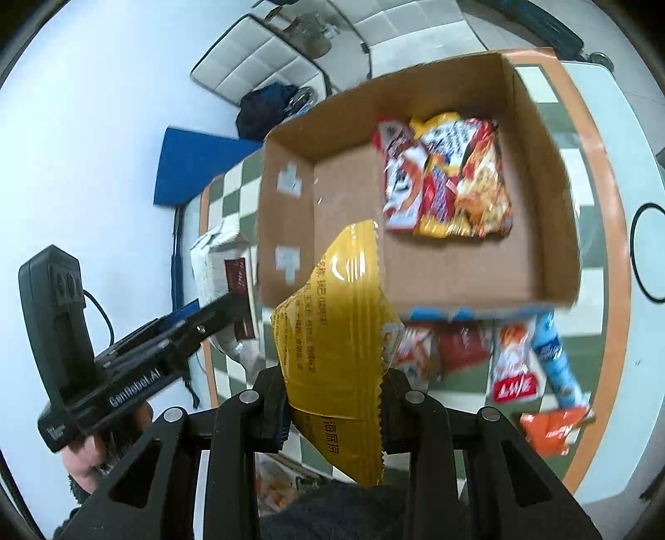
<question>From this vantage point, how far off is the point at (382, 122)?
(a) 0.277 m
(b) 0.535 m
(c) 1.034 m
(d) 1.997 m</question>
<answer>a</answer>
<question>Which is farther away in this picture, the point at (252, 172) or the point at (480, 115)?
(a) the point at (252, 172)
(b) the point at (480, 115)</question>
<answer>a</answer>
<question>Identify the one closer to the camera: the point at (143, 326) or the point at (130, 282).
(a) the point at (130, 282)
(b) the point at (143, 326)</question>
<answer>b</answer>
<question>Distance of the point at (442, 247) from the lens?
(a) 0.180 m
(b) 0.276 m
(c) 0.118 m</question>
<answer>b</answer>
